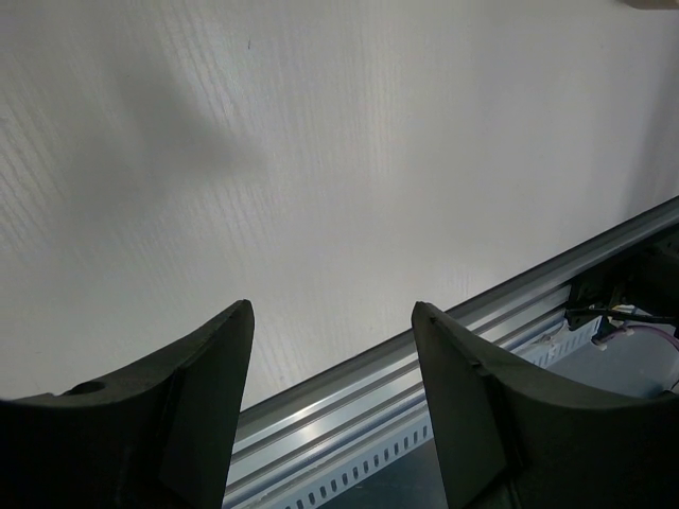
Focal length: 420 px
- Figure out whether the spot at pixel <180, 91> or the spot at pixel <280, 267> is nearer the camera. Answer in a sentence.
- Comparing the spot at pixel <280, 267> with the spot at pixel <180, 91>, the nearer to the camera is the spot at pixel <180, 91>.
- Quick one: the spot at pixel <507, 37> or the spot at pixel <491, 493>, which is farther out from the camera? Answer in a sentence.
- Given the spot at pixel <491, 493> and the spot at pixel <507, 37>, the farther one from the lens is the spot at pixel <507, 37>.
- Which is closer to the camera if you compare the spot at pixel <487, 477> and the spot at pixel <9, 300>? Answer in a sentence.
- Of the two, the spot at pixel <487, 477> and the spot at pixel <9, 300>, the one nearest the camera is the spot at pixel <487, 477>.
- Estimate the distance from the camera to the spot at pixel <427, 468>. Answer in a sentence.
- Seen from the camera, the spot at pixel <427, 468> lies at a depth of 42.9 centimetres.
